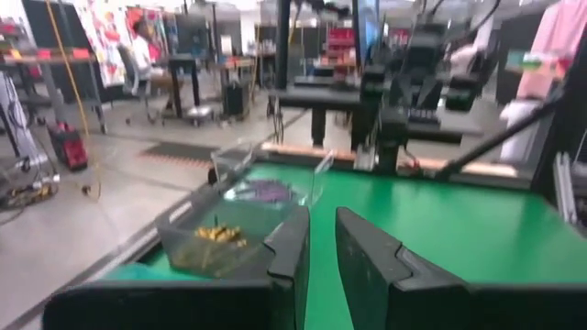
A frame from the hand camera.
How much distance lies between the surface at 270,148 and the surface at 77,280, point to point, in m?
It comes to 1.454 metres.
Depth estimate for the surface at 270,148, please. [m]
The surface at 270,148 sits about 0.967 metres away.
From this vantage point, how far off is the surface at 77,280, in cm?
About 161.0 centimetres.
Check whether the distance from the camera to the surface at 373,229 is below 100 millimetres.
Yep
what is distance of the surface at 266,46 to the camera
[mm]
I'd estimate 5124 millimetres.
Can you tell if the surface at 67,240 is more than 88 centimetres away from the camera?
Yep
